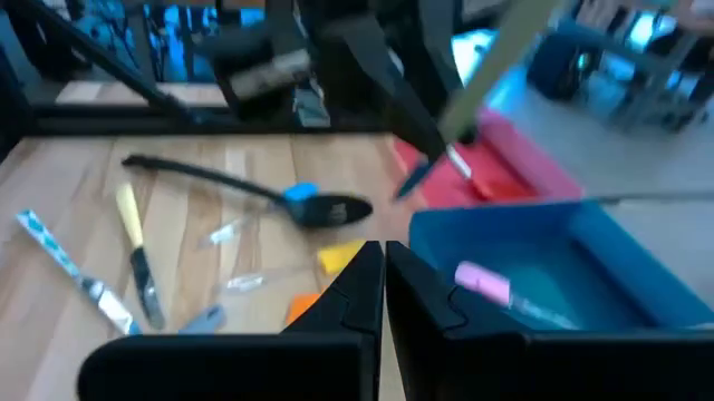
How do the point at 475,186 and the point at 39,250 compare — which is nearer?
the point at 39,250

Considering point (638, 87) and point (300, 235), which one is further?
point (638, 87)

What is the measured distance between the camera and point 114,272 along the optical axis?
363 mm

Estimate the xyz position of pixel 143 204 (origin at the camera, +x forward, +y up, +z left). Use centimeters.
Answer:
(44.1, -0.8, 25.9)

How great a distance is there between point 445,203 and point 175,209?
35.4 cm

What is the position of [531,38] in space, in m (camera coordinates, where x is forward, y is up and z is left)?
(0.098, 0.043, -0.048)

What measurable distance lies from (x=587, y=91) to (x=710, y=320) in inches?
140.73

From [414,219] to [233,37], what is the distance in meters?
0.27

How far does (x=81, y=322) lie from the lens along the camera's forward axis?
12.59 inches

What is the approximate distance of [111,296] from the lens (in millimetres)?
338

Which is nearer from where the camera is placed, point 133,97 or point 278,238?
point 278,238

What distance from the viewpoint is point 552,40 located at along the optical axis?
3149 mm

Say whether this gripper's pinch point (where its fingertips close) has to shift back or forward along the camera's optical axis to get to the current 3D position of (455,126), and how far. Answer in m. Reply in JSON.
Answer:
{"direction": "forward", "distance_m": 0.042}

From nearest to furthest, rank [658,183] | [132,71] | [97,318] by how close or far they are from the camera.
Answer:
[97,318], [132,71], [658,183]

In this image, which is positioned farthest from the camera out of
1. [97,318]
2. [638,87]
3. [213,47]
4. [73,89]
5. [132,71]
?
[638,87]

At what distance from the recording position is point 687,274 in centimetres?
171.4

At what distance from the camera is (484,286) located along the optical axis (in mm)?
394

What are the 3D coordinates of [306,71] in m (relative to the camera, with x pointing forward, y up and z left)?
(0.195, 0.068, 0.026)

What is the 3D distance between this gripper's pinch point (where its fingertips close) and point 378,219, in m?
0.37

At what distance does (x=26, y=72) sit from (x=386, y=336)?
1.942 feet

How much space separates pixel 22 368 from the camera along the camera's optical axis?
286 millimetres

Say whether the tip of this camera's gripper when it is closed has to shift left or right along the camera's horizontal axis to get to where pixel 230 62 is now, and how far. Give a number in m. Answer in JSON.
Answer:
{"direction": "left", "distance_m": 0.073}

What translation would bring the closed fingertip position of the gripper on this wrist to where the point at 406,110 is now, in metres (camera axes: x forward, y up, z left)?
(0.058, 0.059, -0.013)

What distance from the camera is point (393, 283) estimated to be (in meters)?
0.09

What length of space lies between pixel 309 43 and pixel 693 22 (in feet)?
11.04

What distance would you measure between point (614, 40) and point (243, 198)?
359.3cm

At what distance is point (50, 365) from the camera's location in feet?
0.95
